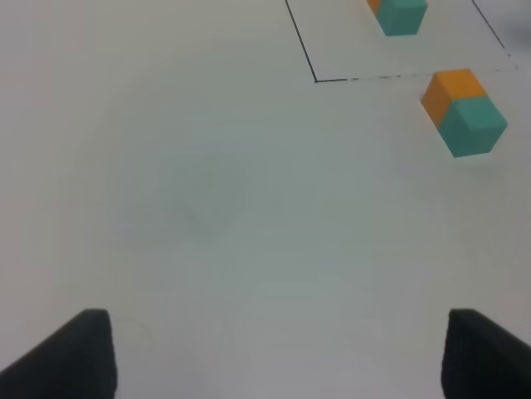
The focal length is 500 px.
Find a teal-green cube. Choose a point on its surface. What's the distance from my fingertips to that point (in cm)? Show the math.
Where the fingertips would meet: pixel (283, 325), depth ~ 12.4 cm
Teal-green cube: pixel (473, 125), depth ~ 46.1 cm
Forward = object depth - fingertip depth = 46.1 - 12.4 = 33.7 cm
Right of the fingertips ~ 18.1 cm
Down from the fingertips ~ -10.0 cm
Straight-line distance = sqrt(forward**2 + right**2 + down**2) = sqrt(33.7**2 + 18.1**2 + (-10.0)**2) = 39.5 cm
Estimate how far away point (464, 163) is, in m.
0.482
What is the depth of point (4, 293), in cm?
35.9
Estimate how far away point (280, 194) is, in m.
0.438
